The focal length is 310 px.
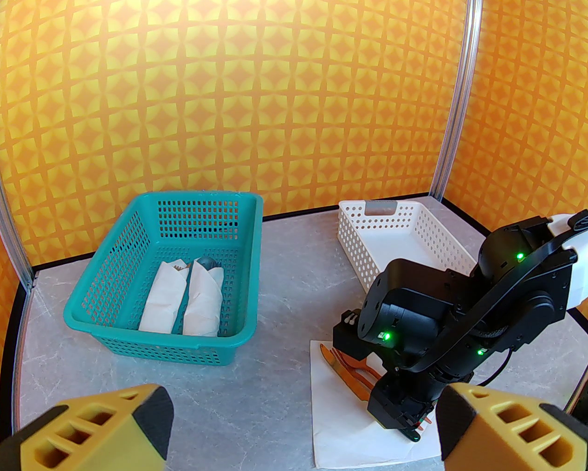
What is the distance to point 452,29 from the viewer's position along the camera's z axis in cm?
64.3

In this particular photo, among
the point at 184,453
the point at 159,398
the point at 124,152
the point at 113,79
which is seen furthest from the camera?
the point at 124,152

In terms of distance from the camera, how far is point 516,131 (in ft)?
2.088

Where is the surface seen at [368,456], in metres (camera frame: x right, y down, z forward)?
(0.090, 0.265, 0.294)

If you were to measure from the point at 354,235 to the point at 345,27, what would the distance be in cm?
45.9

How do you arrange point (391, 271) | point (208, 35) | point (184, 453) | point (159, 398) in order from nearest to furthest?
point (159, 398) → point (391, 271) → point (184, 453) → point (208, 35)

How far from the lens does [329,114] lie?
2.182 feet

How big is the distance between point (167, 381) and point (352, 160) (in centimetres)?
63.8

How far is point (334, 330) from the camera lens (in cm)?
33.6

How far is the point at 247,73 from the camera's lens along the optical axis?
0.541 meters

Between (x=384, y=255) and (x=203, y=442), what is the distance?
1.606 feet

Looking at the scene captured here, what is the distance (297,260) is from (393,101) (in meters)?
0.476

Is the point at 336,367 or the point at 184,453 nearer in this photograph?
the point at 184,453

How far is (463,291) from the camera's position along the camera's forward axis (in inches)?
8.31

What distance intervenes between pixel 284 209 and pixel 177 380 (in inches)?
18.99

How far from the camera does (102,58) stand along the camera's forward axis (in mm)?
396

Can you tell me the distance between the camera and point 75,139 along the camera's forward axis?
0.450 meters

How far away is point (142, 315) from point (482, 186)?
0.914 m

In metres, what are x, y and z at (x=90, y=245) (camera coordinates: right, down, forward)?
(-0.446, 0.017, 0.569)

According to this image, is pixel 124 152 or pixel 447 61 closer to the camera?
pixel 124 152

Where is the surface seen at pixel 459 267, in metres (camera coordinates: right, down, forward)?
(0.336, 0.062, 0.567)

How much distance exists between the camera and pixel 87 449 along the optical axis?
42 millimetres

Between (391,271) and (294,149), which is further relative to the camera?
(294,149)
